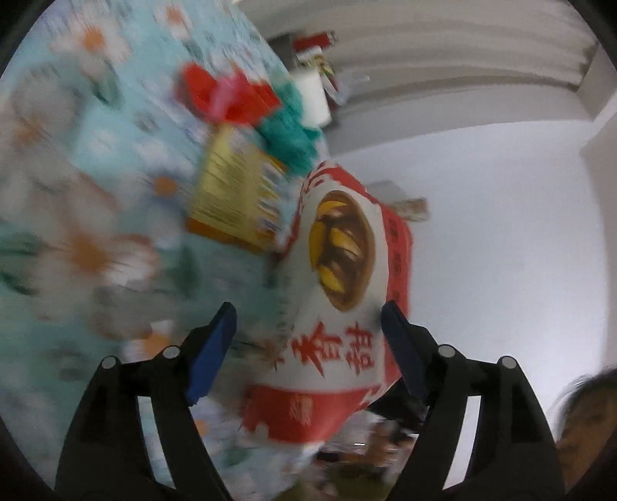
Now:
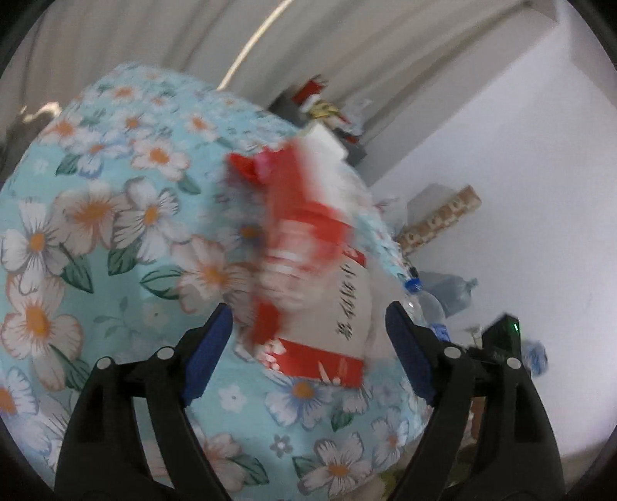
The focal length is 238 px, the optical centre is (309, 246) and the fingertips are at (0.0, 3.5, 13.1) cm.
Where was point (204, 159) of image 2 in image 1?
[152, 59]
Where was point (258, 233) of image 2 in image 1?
[179, 189]
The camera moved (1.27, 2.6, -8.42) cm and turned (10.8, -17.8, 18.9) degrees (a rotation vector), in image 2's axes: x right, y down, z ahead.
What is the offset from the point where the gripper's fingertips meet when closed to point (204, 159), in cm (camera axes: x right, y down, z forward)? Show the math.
In image 1: (152, 59)
Lens distortion: too large to triangulate
Depth ≈ 23.0 cm
Right of the camera ≈ -11.5 cm
Down from the camera ≈ -9.5 cm
Offset = (right, down, depth) - fingertips = (-11.5, -9.5, 23.0) - (0.0, 3.5, 13.1) = (-11.5, -13.0, 9.9) cm
Would the fingertips close on that exact spot? no
